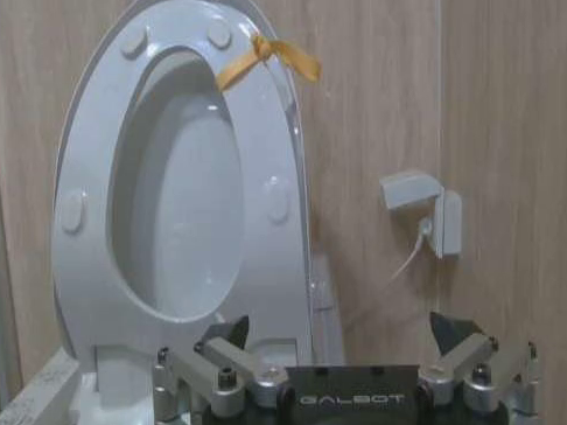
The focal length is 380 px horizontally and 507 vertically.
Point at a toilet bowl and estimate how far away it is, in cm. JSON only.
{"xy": [179, 232], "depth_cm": 61.6}
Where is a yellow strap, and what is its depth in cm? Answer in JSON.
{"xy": [291, 55], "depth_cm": 55.2}
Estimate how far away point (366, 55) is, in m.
0.867
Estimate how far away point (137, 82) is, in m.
0.548
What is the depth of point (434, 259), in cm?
91.0
